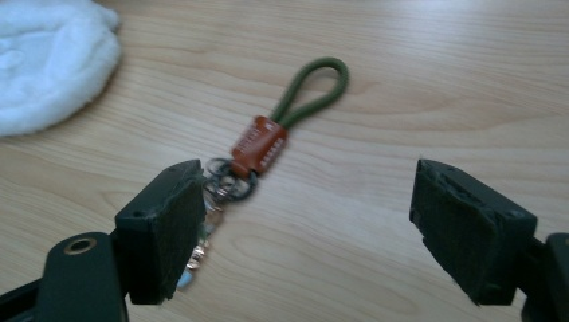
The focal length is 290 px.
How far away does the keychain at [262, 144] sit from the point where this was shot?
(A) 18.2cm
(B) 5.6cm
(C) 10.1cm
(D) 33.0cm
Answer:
A
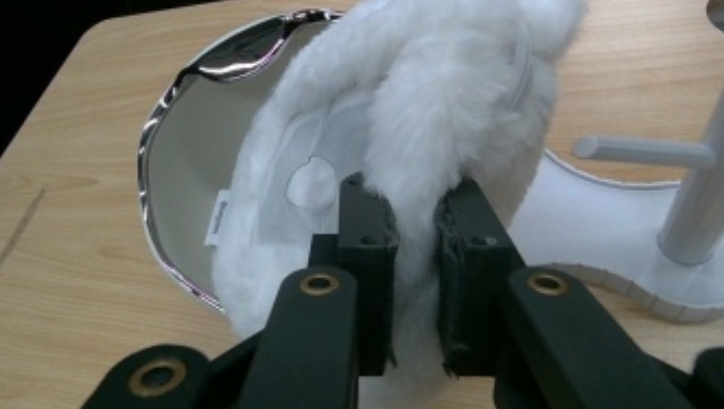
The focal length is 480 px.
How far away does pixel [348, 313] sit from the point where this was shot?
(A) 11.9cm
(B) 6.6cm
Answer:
B
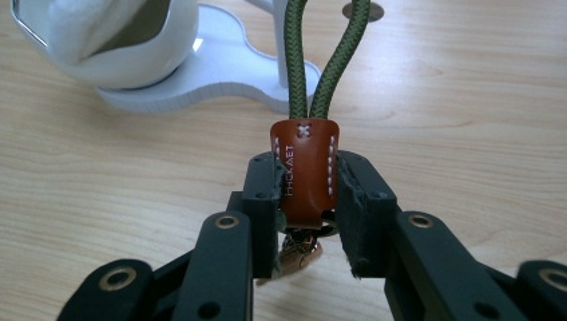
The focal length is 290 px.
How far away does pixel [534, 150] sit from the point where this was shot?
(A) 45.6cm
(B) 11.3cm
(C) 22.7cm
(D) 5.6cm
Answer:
C
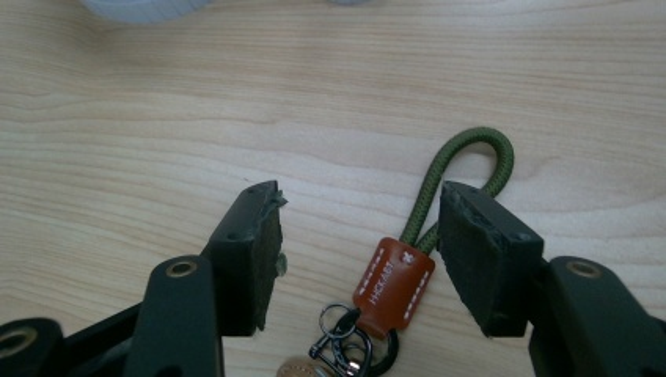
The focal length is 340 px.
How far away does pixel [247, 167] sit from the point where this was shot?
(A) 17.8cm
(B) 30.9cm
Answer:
A
